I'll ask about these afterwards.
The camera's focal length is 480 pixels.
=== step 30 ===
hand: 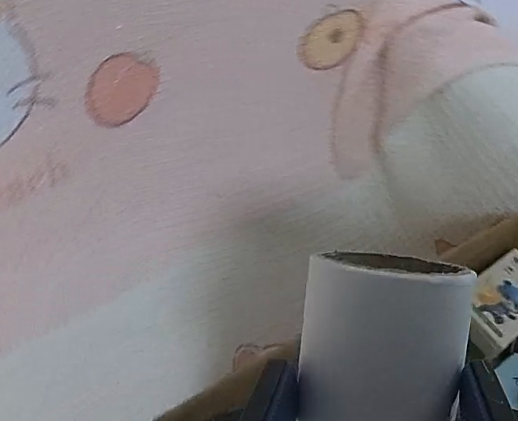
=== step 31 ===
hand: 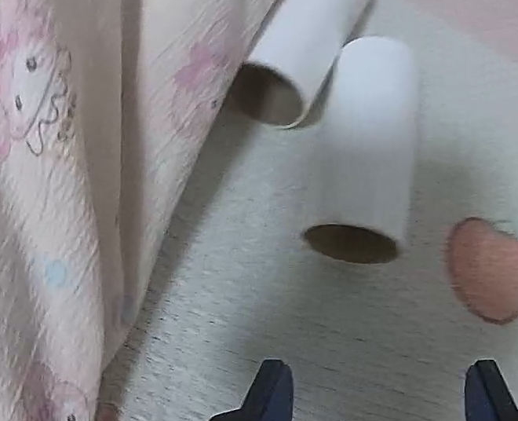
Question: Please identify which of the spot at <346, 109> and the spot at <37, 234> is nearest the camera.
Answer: the spot at <37, 234>

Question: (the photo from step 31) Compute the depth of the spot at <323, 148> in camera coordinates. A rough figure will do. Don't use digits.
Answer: eight inches

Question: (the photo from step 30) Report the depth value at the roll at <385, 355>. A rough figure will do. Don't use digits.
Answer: four inches

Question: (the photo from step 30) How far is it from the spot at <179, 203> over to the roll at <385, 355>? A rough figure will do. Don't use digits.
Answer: sixteen inches

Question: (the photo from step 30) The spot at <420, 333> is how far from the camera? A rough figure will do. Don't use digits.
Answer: four inches

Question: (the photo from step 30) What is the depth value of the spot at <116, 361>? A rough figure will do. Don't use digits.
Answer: sixteen inches

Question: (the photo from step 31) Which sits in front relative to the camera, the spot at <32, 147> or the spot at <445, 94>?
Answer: the spot at <32, 147>

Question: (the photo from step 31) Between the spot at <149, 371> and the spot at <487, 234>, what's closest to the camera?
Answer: the spot at <149, 371>

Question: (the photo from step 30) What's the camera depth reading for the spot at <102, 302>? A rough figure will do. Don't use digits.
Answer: seventeen inches

